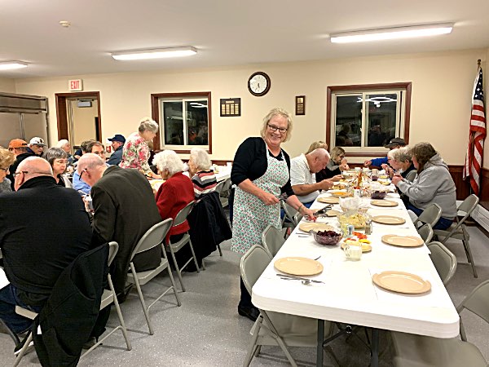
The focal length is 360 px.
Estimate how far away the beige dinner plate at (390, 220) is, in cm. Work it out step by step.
Opposite edges: (371, 218), (405, 221)
True size ≈ 25.5 cm
Size in the image = sqrt((405 - 371)^2 + (221 - 218)^2) = 34 px
Depth = focal length * true size / size in the image = 360 * 25.5 / 34 = 270.0 cm
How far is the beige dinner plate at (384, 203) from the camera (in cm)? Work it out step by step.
Opposite edges: (370, 203), (398, 203)
True size ≈ 25.7 cm
Size in the image = 398 - 370 = 28 px
Depth = focal length * true size / size in the image = 360 * 25.7 / 28 = 330.4 cm
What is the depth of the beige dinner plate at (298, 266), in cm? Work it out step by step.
Opposite edges: (273, 265), (323, 267)
True size ≈ 24.2 cm
Size in the image = sqrt((323 - 273)^2 + (267 - 265)^2) = 50 px
Depth = focal length * true size / size in the image = 360 * 24.2 / 50 = 174.2 cm
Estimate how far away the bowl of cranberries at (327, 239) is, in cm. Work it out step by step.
Opposite edges: (313, 236), (341, 236)
True size ≈ 16.1 cm
Size in the image = 341 - 313 = 28 px
Depth = focal length * true size / size in the image = 360 * 16.1 / 28 = 207.0 cm
